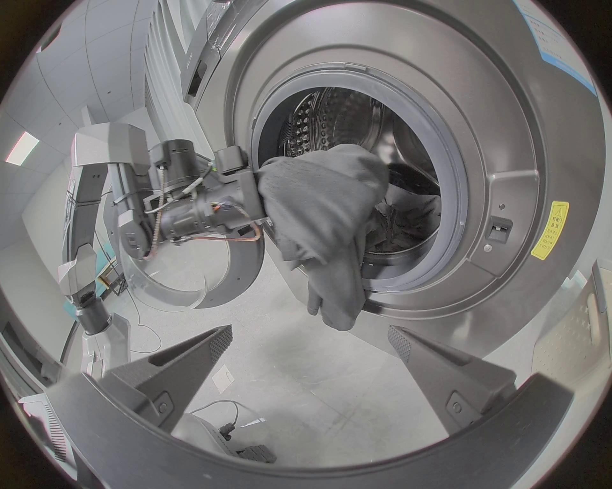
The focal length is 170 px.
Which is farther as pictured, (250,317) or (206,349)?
(250,317)

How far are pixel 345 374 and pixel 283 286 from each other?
48.1 centimetres

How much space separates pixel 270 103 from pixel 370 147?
0.30m

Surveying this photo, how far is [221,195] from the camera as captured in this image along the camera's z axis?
0.559ft

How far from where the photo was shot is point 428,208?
0.27 metres

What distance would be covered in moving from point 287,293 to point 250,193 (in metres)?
0.65

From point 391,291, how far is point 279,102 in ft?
1.00

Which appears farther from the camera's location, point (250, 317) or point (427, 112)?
point (250, 317)

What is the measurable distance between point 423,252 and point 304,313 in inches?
20.71

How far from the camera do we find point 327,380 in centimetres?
40.7

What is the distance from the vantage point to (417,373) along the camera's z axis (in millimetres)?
62

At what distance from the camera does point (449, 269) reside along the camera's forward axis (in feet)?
0.48

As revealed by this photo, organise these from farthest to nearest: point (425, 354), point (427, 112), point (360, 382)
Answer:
point (360, 382), point (427, 112), point (425, 354)

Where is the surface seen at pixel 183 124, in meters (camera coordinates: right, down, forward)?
(-1.078, -1.047, 1.028)

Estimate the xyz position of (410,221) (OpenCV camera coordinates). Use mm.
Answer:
(219, -48, 310)

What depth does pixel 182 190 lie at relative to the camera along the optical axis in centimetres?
17.0

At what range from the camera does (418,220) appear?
0.29m

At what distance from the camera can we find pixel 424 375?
0.06m

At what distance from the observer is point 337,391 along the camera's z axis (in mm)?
373

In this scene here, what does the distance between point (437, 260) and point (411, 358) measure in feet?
0.43

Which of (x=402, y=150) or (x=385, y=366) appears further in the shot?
(x=385, y=366)

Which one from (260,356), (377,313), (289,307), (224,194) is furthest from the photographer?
(289,307)

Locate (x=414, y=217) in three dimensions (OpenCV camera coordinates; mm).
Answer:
(222, -53, 298)
